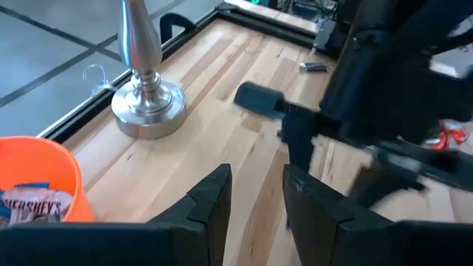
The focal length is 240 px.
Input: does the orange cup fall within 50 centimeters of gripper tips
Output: Yes
